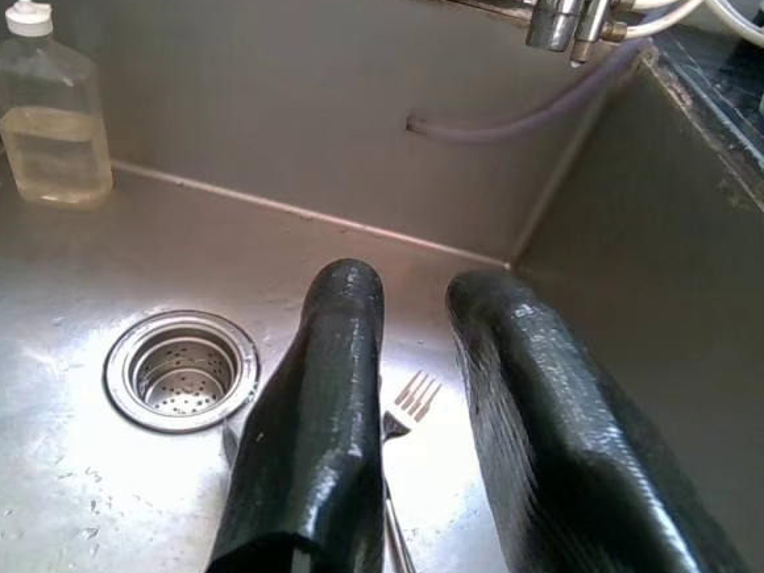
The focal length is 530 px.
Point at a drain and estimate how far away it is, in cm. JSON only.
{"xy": [182, 369], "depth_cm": 38.8}
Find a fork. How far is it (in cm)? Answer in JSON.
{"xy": [414, 401], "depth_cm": 38.8}
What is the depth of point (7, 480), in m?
0.298
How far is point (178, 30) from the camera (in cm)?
41.3
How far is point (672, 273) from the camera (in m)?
0.268
